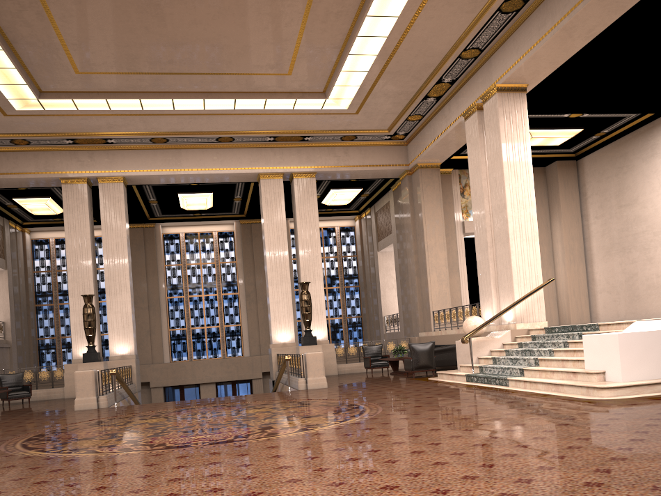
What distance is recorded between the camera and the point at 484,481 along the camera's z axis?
388cm

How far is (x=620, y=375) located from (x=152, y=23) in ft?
34.4

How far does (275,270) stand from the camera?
1893 cm

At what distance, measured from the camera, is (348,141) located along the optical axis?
1980 centimetres

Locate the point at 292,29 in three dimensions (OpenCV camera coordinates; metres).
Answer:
(-0.78, -4.43, 13.21)

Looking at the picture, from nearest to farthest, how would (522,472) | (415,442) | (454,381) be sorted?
(522,472), (415,442), (454,381)

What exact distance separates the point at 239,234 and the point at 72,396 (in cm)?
1059

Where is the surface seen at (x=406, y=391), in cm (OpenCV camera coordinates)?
(140, 261, 1100)

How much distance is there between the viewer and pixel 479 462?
4.45 m

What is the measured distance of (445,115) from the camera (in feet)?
56.0

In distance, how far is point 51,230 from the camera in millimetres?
24865

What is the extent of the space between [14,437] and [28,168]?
1151 cm

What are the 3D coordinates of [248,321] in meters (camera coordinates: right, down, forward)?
(-3.41, 3.03, 25.15)

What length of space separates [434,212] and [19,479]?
15818 millimetres

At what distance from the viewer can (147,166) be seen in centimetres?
1855

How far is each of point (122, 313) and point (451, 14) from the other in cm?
1179

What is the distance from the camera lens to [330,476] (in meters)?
4.37

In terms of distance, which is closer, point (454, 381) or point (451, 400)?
point (451, 400)

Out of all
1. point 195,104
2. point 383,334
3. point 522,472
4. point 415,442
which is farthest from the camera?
point 383,334

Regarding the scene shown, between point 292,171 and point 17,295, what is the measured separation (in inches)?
462

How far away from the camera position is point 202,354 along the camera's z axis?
2518 cm

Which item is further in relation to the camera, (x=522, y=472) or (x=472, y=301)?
(x=472, y=301)

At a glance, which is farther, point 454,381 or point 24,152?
point 24,152
